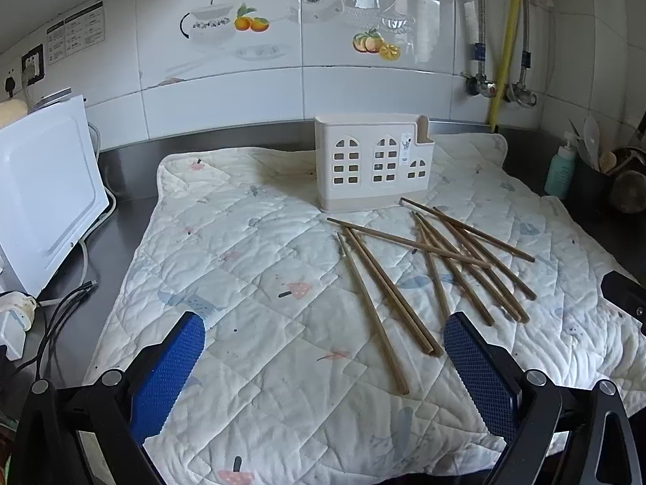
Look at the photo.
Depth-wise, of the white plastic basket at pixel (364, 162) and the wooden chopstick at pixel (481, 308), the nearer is the wooden chopstick.
